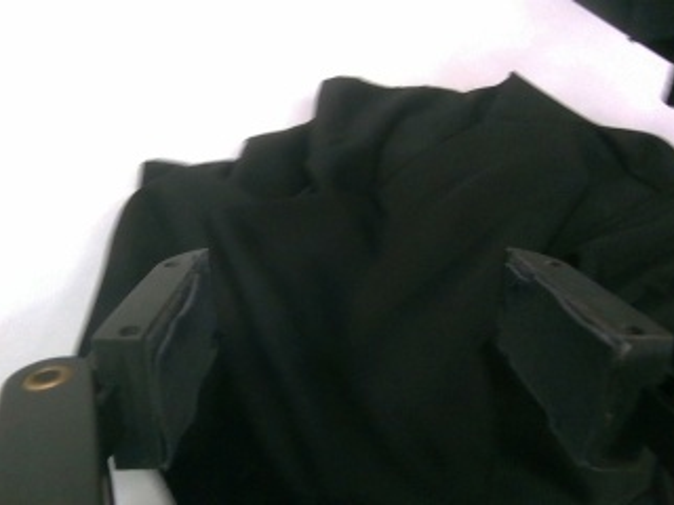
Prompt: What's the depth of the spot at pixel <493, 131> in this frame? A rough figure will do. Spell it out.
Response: twenty-four centimetres

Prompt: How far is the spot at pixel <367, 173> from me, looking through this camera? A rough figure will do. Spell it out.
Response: twenty centimetres

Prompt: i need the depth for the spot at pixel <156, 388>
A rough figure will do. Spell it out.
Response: six centimetres

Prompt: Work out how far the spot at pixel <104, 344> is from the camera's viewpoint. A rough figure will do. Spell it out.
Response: six centimetres

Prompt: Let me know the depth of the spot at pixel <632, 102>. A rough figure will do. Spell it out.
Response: thirty-six centimetres

